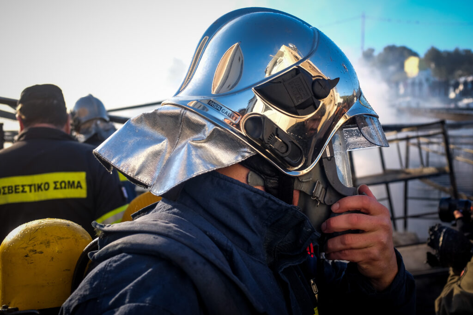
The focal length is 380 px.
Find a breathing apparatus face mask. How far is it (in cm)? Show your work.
Pixel: (330, 175)
Edges: (309, 218), (358, 125)
Size in pixels = √((358 - 309)² + (218 - 125)²) = 105 px
Actual size ≈ 16.9 cm
Distance = focal length · actual size / size in pixels = 380 · 16.9 / 105 = 61.2 cm
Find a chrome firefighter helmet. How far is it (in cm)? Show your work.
Pixel: (252, 109)
Edges: (94, 151), (356, 83)
Size in pixels = √((356 - 94)² + (151 - 83)²) = 271 px
Actual size ≈ 41.3 cm
Distance = focal length · actual size / size in pixels = 380 · 41.3 / 271 = 57.9 cm
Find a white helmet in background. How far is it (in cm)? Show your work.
Pixel: (90, 120)
Edges: (80, 98), (101, 141)
Size in pixels = √((101 - 80)² + (141 - 98)²) = 48 px
Actual size ≈ 27.8 cm
Distance = focal length · actual size / size in pixels = 380 · 27.8 / 48 = 220.1 cm
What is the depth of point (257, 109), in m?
0.563
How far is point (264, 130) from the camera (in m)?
0.547
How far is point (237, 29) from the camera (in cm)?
60.3
